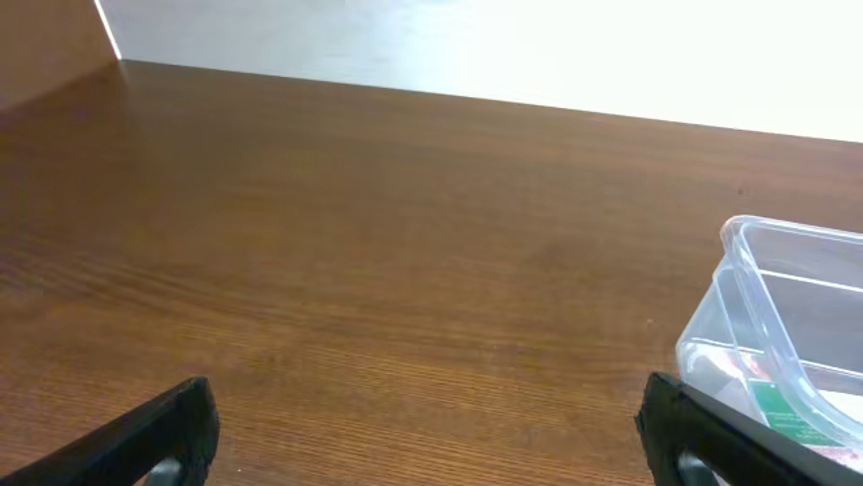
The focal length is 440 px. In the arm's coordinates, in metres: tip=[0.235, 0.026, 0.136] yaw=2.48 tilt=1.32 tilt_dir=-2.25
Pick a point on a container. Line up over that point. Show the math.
Container: at (771, 339)
Where the gripper would land: below the image
Offset right in the image ≈ 0.151 m
Offset up in the image ≈ 0.067 m
Image right, in the arm's axes = (cos(yaw), sin(yaw)) = (cos(2.48), sin(2.48)) = (-0.789, 0.614)
Image up, in the arm's axes = (-sin(yaw), cos(yaw)) = (-0.614, -0.789)
Move = offset right × image right + offset up × image up = 0.151 × (-0.789, 0.614) + 0.067 × (-0.614, -0.789) = (-0.160, 0.040) m
Target = tip + move = (0.235, 0.026) + (-0.160, 0.040) = (0.075, 0.066) m
Distance to move = √((-0.160)² + 0.040²) = 0.165 m
Lined up to begin with (within 0.02 m)? 0.165 ≥ 0.02, so no
